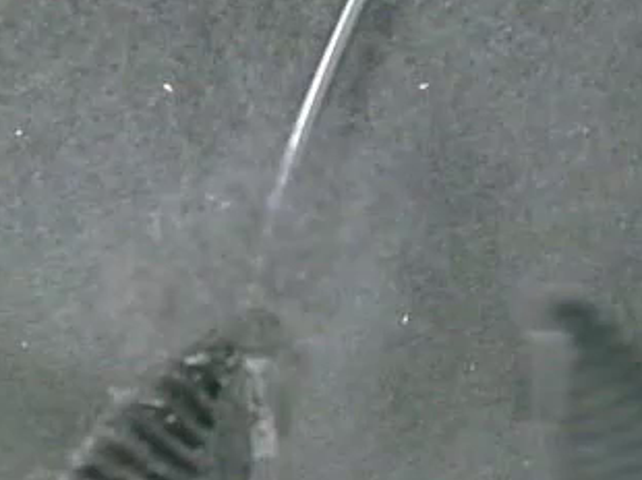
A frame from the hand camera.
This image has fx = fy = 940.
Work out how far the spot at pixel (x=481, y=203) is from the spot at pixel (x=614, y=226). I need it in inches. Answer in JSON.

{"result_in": 1.1}

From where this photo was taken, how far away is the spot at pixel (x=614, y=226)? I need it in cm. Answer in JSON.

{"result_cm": 18.8}

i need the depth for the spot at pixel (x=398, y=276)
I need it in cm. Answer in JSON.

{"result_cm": 18.6}

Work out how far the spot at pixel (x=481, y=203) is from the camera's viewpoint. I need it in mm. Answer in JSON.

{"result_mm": 182}

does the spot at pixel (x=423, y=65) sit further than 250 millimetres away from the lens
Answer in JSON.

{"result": false}

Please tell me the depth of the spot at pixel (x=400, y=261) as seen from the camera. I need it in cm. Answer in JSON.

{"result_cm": 18.5}

